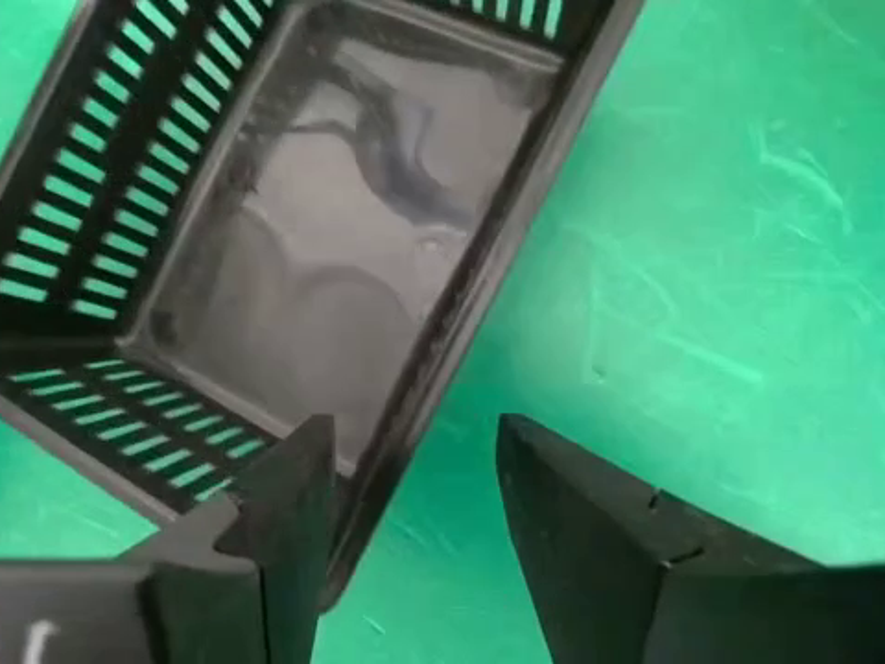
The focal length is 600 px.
Q1. How far left/right must the TCP travel to sit in line with the black basket at (284, 159)?
A1. 0.032 m left.

Q2. Estimate how much forward motion is left before the fingertips draw level with the black basket at (284, 159).
A2. 0.079 m.

Q3. Gripper vs the black basket at (284, 159) in the camera picture: move up or move down to point straight at it?
A3. Up.

